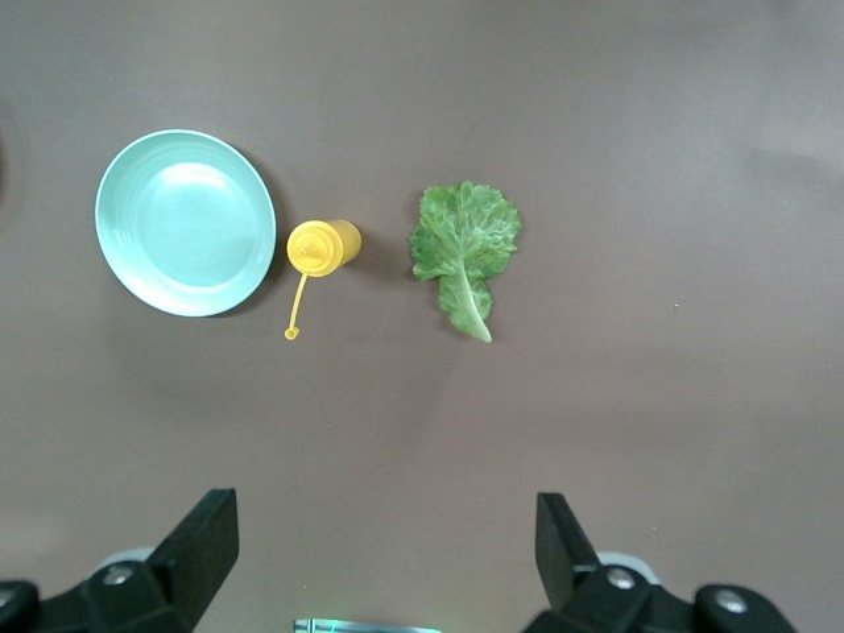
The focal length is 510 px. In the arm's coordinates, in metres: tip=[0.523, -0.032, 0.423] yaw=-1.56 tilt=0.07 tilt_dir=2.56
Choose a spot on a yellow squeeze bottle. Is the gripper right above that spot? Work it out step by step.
Yellow squeeze bottle: at (321, 247)
Where the gripper would land: (427, 305)
Gap right in the picture ≈ -0.083 m
Gap up in the picture ≈ 0.073 m
Picture right, in the arm's axes = (cos(yaw), sin(yaw)) = (cos(-1.56), sin(-1.56)) = (0.011, -1.000)
Picture up, in the arm's axes = (-sin(yaw), cos(yaw)) = (1.000, 0.011)
Move = gap right × picture right + gap up × picture up = -0.083 × (0.011, -1.000) + 0.073 × (1.000, 0.011) = (0.072, 0.084) m
Target = tip + move = (0.523, -0.032) + (0.072, 0.084) = (0.595, 0.052) m
Length of the move = √(0.072² + 0.084²) = 0.111 m
Lined up (within 0.02 m)? 0.111 ≥ 0.02, so no
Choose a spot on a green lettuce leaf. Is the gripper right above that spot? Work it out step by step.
Green lettuce leaf: at (467, 230)
Where the gripper would land: (427, 305)
Gap right in the picture ≈ 0.044 m
Gap up in the picture ≈ 0.085 m
Picture right, in the arm's axes = (cos(yaw), sin(yaw)) = (cos(-1.56), sin(-1.56)) = (0.011, -1.000)
Picture up, in the arm's axes = (-sin(yaw), cos(yaw)) = (1.000, 0.011)
Move = gap right × picture right + gap up × picture up = 0.044 × (0.011, -1.000) + 0.085 × (1.000, 0.011) = (0.085, -0.043) m
Target = tip + move = (0.523, -0.032) + (0.085, -0.043) = (0.608, -0.075) m
Length of the move = √(0.085² + (-0.043)²) = 0.095 m
Lined up (within 0.02 m)? 0.095 ≥ 0.02, so no
